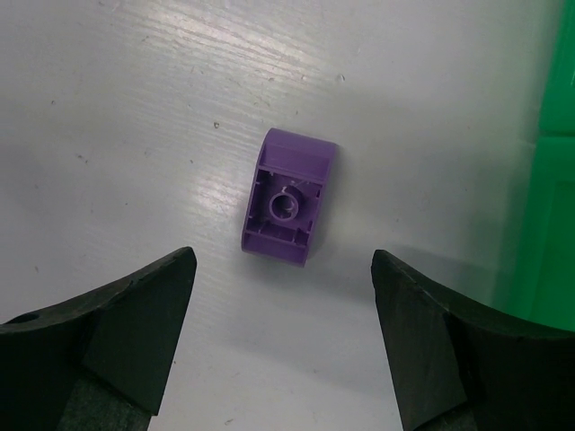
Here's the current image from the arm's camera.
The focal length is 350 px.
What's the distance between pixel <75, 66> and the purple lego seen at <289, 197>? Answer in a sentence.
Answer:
I get 12.4 cm.
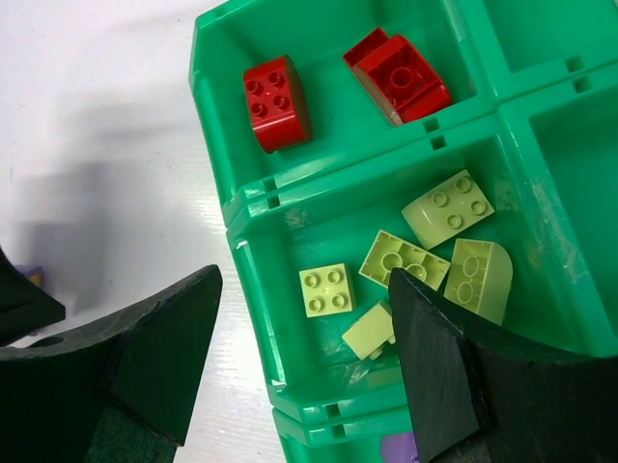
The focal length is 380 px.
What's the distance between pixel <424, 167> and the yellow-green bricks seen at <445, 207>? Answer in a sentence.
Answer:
I get 4.6 cm.
